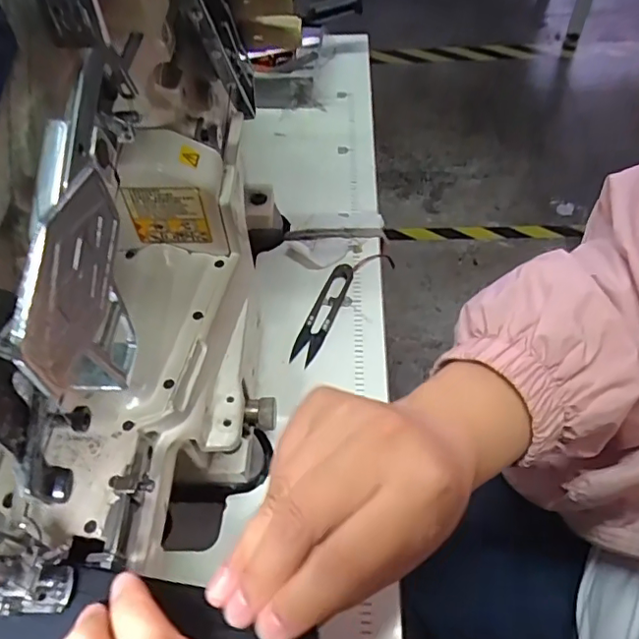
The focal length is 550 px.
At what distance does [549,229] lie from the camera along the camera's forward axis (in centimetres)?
179.6

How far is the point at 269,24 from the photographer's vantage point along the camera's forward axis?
0.341 meters

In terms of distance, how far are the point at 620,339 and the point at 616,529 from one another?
13.5 cm

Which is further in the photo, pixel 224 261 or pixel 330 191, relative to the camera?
pixel 330 191

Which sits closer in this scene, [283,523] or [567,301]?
[283,523]

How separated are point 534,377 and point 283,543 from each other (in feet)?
0.518

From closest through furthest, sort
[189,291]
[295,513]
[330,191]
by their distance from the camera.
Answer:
[295,513] < [189,291] < [330,191]

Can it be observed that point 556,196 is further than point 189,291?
Yes

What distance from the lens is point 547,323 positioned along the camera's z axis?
291 mm

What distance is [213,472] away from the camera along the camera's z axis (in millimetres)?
350

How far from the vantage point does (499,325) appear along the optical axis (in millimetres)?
309

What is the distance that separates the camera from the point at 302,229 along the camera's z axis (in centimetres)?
52.3

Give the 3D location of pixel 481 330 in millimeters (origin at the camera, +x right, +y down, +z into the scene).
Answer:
(94, 7, 319)

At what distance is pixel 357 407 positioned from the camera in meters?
0.222

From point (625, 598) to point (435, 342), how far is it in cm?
108.5

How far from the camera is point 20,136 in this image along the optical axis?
0.510 feet

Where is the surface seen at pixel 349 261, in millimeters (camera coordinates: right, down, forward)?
(27, -52, 499)

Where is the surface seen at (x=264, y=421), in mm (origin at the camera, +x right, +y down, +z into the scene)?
(-36, 68, 366)

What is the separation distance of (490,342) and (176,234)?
0.192 meters

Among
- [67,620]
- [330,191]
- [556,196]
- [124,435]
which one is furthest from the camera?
[556,196]

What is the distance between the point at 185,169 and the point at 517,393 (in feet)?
0.688

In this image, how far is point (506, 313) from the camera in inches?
12.25

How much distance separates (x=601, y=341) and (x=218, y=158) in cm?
23.3
